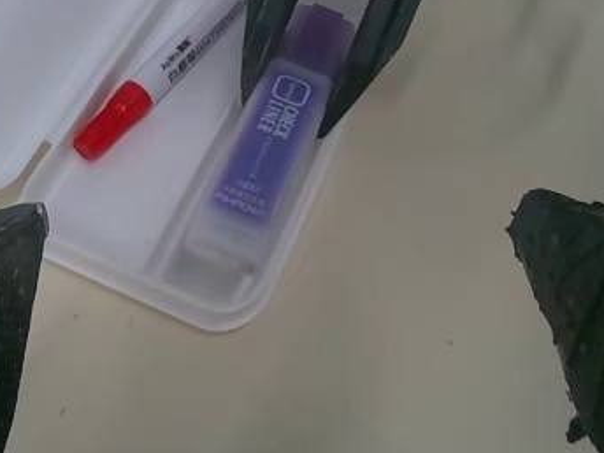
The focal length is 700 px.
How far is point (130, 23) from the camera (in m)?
0.281
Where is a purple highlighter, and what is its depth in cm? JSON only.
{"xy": [234, 230], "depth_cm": 22.7}
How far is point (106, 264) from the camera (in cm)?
23.5
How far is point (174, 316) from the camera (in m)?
0.230
